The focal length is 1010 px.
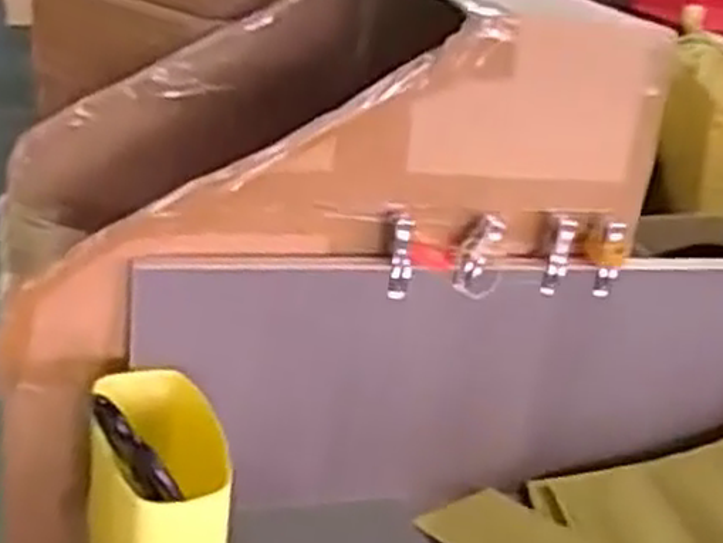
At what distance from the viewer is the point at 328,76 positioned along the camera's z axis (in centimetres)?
99.6

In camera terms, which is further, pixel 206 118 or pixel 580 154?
pixel 206 118

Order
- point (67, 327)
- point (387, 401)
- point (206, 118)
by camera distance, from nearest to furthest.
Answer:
point (67, 327), point (387, 401), point (206, 118)

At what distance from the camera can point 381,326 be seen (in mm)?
756

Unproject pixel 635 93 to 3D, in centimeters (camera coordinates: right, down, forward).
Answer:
(20.6, -13.4, 74.6)

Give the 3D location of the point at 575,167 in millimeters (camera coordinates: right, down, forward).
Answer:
(163, -80, 760)

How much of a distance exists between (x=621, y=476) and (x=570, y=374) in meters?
0.097

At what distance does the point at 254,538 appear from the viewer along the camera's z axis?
74.4cm

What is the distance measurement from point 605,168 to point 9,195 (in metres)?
0.584

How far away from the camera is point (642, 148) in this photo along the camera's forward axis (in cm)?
76.4

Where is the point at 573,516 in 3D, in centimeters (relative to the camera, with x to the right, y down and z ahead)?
(16.3, 18.8, 77.4)

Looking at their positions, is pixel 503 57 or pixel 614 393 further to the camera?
pixel 614 393

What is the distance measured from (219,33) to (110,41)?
17.8 centimetres

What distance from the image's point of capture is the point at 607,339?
789 mm

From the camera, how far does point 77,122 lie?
3.277 feet

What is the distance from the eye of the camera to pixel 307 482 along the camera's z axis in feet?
2.707

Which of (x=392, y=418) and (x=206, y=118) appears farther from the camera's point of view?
(x=206, y=118)

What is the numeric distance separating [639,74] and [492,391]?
0.872ft

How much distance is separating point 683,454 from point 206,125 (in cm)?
54.8

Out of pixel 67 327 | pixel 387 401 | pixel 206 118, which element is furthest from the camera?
pixel 206 118

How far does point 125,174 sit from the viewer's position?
1.029 meters

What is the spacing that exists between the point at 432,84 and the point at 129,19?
53.4 cm

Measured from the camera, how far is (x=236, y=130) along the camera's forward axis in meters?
1.010
